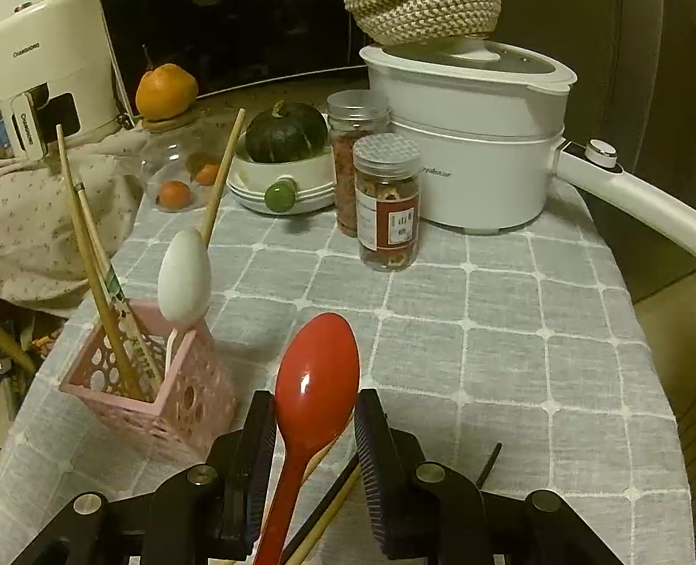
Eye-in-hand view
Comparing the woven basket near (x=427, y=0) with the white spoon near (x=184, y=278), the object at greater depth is the woven basket.
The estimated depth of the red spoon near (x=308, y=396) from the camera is 110 mm.
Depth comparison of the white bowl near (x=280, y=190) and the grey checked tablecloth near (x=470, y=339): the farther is the white bowl.
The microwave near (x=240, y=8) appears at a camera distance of 413 mm.
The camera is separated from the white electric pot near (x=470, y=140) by 317 mm.
